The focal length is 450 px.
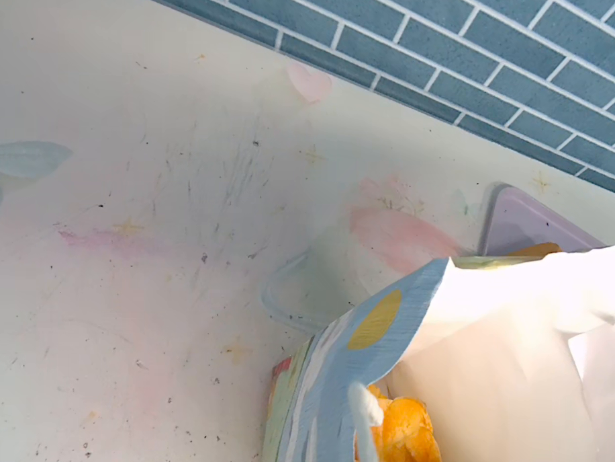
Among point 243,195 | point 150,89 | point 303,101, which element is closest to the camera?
point 243,195

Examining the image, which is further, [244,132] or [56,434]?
[244,132]

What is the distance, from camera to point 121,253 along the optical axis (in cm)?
42.1

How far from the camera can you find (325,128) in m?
0.54

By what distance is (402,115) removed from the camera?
0.56m

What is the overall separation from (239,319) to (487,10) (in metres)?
0.39

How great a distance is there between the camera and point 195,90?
1.710 feet

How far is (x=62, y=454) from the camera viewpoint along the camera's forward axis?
1.123ft

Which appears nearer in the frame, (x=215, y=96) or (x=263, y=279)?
(x=263, y=279)

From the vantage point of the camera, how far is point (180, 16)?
562 millimetres

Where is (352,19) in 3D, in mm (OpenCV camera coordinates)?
(54, -211, 528)

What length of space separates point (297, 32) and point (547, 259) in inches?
17.32

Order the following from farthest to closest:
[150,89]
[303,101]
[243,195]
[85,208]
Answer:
[303,101]
[150,89]
[243,195]
[85,208]

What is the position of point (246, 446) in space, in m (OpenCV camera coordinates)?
(-0.049, 0.167, 0.368)

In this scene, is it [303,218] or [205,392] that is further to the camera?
[303,218]

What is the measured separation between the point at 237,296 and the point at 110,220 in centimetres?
12.2

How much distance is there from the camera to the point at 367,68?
0.57 meters

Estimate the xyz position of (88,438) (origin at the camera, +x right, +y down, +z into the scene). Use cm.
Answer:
(-15.8, 14.5, 35.0)

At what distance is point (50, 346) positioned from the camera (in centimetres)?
37.6

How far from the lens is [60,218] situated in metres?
0.42

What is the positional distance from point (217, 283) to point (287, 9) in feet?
0.96

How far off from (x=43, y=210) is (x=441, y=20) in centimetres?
42.1

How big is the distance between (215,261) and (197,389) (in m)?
0.11
